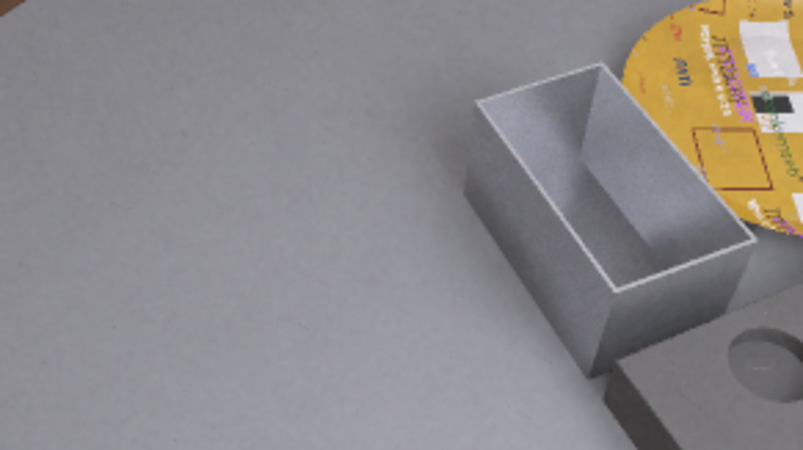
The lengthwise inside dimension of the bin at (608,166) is 16 cm.
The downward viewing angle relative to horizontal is 50 deg.
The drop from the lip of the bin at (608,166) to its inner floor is 8 cm.
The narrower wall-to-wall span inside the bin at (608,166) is 9 cm.
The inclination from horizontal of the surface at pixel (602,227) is 0 deg.
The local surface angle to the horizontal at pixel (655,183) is 90 deg.
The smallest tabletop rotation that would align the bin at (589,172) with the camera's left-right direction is 65 deg.
